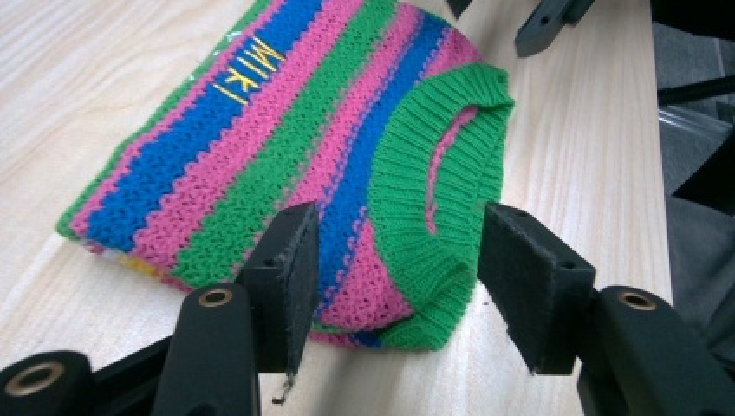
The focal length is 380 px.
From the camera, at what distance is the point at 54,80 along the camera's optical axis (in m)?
0.161

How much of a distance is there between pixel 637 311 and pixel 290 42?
15.6 cm

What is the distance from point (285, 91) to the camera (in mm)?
152

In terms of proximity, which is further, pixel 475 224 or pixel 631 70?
pixel 631 70

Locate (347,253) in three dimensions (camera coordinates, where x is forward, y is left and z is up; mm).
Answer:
(127, 7, -15)

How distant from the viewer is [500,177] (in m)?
0.165

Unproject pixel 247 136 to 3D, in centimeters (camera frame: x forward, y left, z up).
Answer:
(13.8, 4.4, 2.7)

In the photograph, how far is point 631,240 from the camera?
16.3 centimetres

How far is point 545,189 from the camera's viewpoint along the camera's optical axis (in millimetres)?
169

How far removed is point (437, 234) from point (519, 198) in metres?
0.048

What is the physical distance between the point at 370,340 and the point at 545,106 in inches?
5.88

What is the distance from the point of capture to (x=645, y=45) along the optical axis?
0.760ft

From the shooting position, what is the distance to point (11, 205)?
5.26 inches

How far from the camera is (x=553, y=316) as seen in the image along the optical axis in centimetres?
7.2

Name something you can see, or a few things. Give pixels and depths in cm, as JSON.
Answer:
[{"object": "green collar", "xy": [439, 186], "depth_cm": 15.3}]

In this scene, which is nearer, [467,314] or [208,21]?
[467,314]

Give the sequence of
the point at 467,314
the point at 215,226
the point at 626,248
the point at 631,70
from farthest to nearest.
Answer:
the point at 631,70
the point at 626,248
the point at 467,314
the point at 215,226
